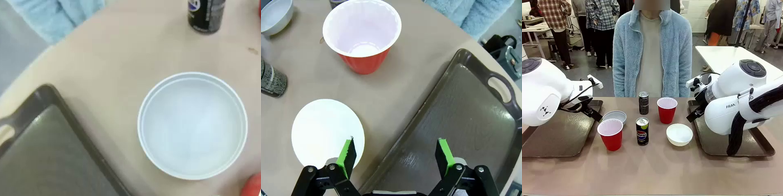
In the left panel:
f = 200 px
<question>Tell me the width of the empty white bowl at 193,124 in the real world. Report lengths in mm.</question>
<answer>111 mm</answer>
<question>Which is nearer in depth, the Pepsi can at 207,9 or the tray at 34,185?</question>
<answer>the Pepsi can</answer>
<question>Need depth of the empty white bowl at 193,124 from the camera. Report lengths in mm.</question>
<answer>243 mm</answer>
